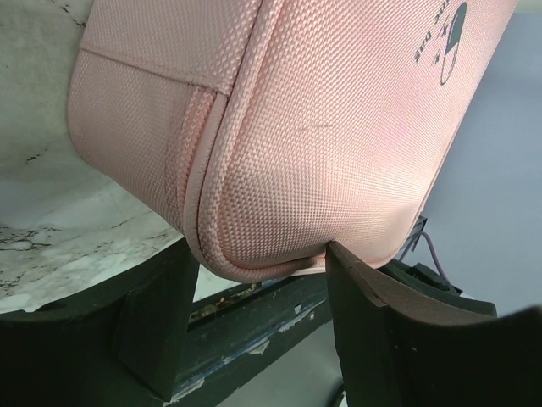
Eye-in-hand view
Q1. If you stretched a string from the surface at (20, 32) straight to the surface at (64, 201), how long would it be, in m? Reply in plain English.
A1. The direct distance between the surface at (20, 32) and the surface at (64, 201) works out to 0.067 meters.

Q2. If you stretched a string from the surface at (94, 218) straight to the surface at (362, 165), how long would it be, in m? Reply in plain English.
A2. The direct distance between the surface at (94, 218) and the surface at (362, 165) works out to 0.130 meters.

Q3. If you stretched a string from the surface at (223, 312) straight to the surface at (61, 156), how long would it be, in m? Reply in plain English.
A3. The direct distance between the surface at (223, 312) and the surface at (61, 156) works out to 0.202 meters.

Q4. Please tell me the depth of the surface at (94, 218) as seen from the camera. Report lengths in m. Reply in plain English.
A4. From the viewpoint of this photo, the surface at (94, 218) is 0.162 meters away.

Q5. Please tell me the depth of the surface at (61, 156) as seen from the camera. Report lengths in m. Reply in plain English.
A5. The z-distance from the camera to the surface at (61, 156) is 0.139 meters.

